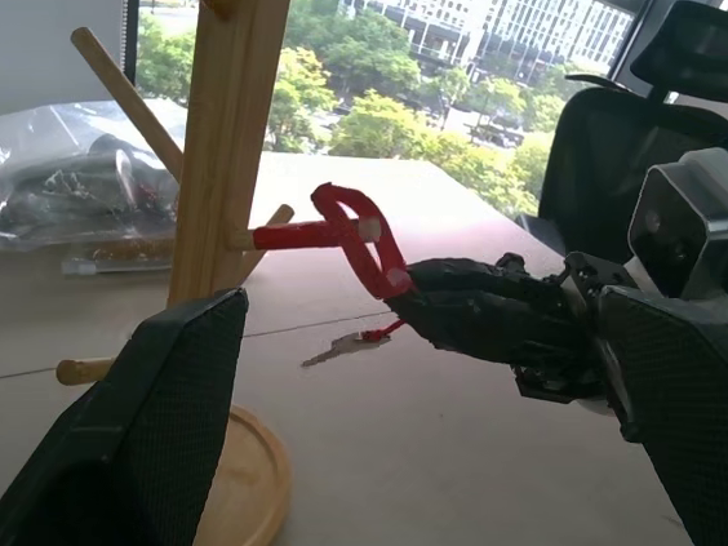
Comparing the black office chair at (664,123) with the point at (146,374), the object at greater depth is the black office chair at (664,123).
From the lens, the point at (222,124) is about 18.5 centimeters away.
Of the point at (280,4) and the point at (177,314), the camera is closer to the point at (177,314).
